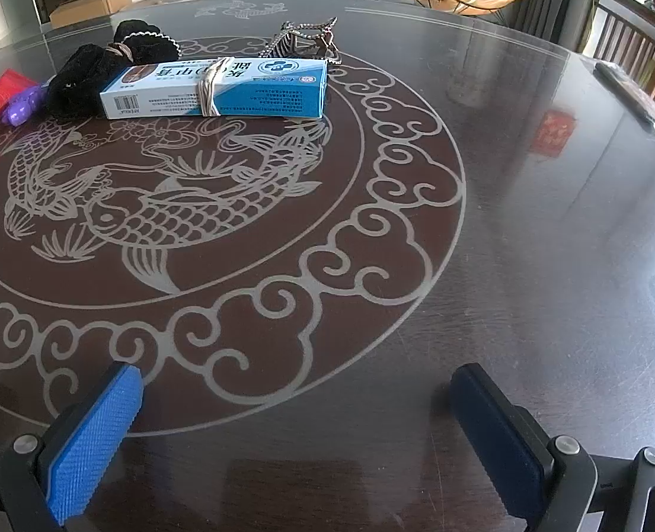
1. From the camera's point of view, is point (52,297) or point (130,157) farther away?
Point (130,157).
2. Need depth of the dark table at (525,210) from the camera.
About 17.5 cm.
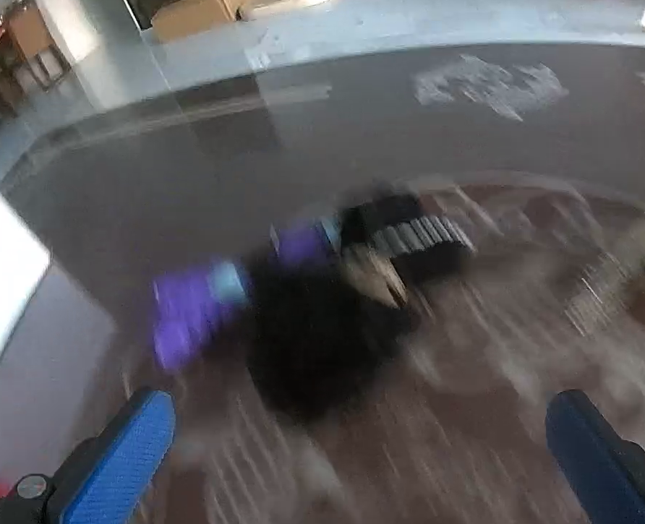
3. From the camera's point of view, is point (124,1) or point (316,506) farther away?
Point (124,1).
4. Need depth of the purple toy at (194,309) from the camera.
About 22.4 cm.
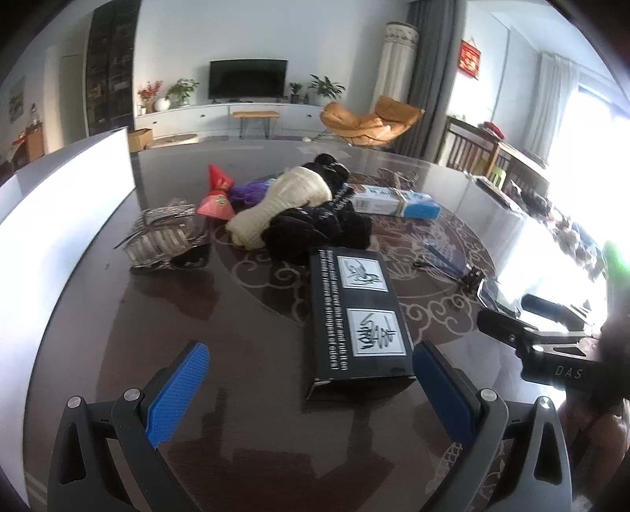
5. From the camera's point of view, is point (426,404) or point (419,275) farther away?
Point (419,275).
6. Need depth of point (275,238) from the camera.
About 17.2 cm.
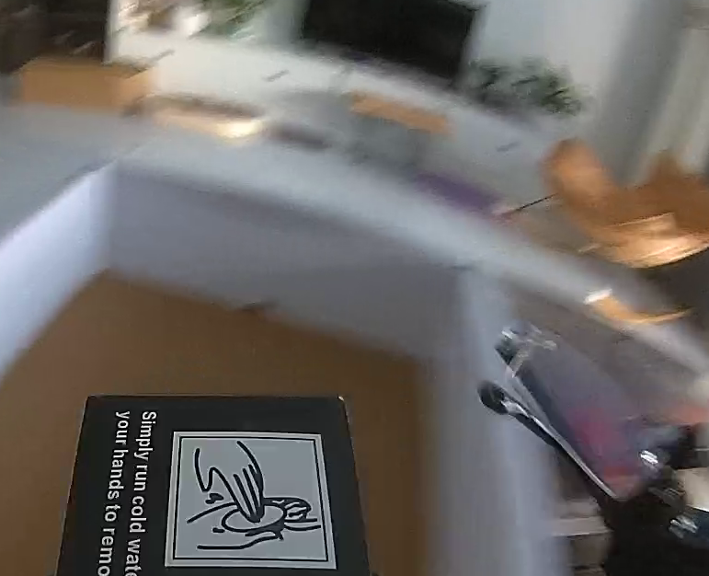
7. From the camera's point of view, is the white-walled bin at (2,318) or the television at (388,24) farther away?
The television.
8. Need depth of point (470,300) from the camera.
About 40.0 cm.
